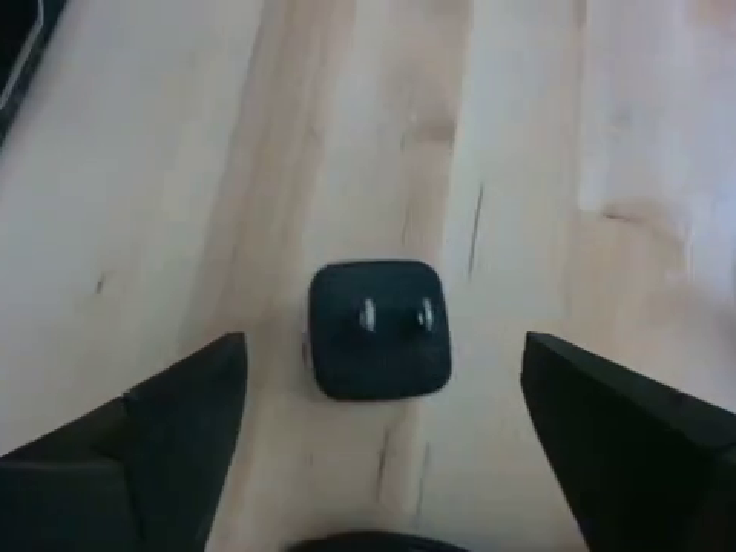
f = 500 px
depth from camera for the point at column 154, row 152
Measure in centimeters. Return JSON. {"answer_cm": 15.4}
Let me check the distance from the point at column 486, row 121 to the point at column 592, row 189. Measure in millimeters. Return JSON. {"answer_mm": 44}
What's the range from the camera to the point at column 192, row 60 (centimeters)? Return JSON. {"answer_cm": 16.5}
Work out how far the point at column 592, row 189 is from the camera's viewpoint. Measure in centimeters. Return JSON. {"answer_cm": 17.9}
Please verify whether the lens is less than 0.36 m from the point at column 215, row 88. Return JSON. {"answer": true}
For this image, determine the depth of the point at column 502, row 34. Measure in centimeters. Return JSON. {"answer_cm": 19.1}
